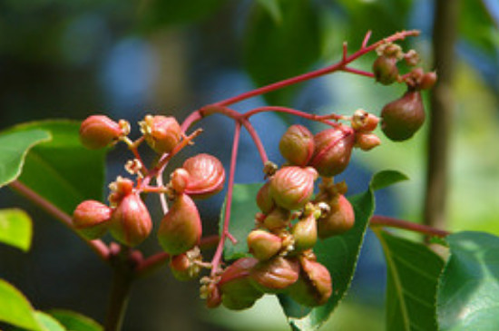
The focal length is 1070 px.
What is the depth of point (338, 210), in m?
0.214
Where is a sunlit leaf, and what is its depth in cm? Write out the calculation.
Position in the image: (410, 283)
Endpoints: (404, 238), (416, 329)
Size in pixels = sqrt((416 - 404)**2 + (329 - 238)**2) = 92 px
Physical size ~ 2.1 cm
Distance = focal length * physical size / size in pixels = 1070 * 2.1 / 92 = 24.4 cm
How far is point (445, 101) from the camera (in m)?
0.325
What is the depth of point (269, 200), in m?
0.212
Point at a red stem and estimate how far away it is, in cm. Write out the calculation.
Position in the image: (228, 203)
Endpoints: (213, 274), (239, 121)
Size in pixels = sqrt((239 - 213)**2 + (274 - 121)**2) = 155 px
Physical size ~ 3.1 cm
Distance = focal length * physical size / size in pixels = 1070 * 3.1 / 155 = 21.4 cm
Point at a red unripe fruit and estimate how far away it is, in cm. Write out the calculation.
Position in the image: (180, 226)
Endpoints: (172, 254), (188, 196)
Size in pixels = sqrt((188 - 172)**2 + (254 - 196)**2) = 60 px
Physical size ~ 1.2 cm
Distance = focal length * physical size / size in pixels = 1070 * 1.2 / 60 = 21.4 cm
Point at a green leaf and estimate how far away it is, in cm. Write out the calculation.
Position in the image: (339, 257)
Endpoints: (299, 328), (388, 170)
Size in pixels = sqrt((388 - 299)**2 + (328 - 170)**2) = 181 px
Physical size ~ 3.8 cm
Distance = focal length * physical size / size in pixels = 1070 * 3.8 / 181 = 22.5 cm
